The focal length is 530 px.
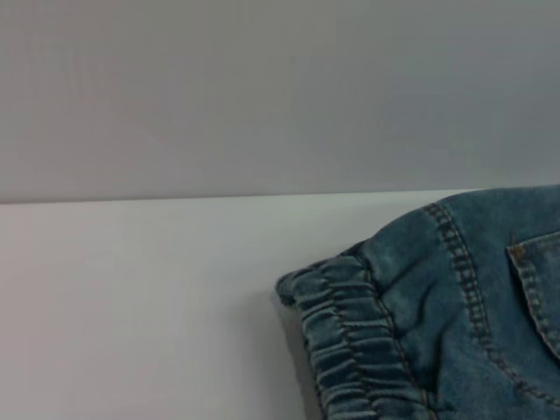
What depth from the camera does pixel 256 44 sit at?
0.293 metres

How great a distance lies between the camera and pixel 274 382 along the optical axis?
0.789ft

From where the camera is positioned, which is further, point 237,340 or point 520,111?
point 520,111

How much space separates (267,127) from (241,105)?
23 millimetres

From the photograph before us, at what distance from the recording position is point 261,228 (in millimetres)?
324

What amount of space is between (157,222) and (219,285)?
0.065 meters

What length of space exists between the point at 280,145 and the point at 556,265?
176mm

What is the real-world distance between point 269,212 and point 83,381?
6.11 inches

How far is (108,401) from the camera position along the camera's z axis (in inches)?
8.65

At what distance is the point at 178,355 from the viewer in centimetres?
24.0

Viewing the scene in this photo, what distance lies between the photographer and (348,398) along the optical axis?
22.3cm

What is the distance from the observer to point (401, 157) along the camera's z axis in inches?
14.52

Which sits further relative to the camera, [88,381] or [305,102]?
[305,102]

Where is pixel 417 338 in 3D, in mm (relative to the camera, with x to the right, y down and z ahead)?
(68, 59, 252)

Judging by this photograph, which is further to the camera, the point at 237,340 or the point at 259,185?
the point at 259,185

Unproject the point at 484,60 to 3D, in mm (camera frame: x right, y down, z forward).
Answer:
(127, -92, 325)

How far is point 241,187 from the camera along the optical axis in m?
0.360
